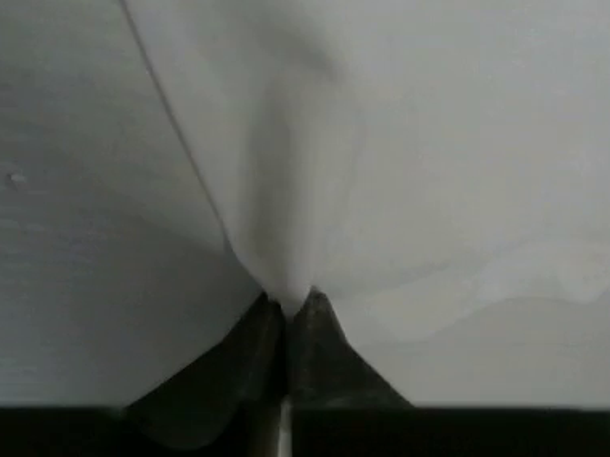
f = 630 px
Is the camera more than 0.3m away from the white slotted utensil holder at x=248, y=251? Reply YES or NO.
not in frame
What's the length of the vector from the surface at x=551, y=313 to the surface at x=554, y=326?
0.008m
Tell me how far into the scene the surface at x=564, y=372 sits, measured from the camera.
0.227m
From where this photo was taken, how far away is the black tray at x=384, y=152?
no black tray visible
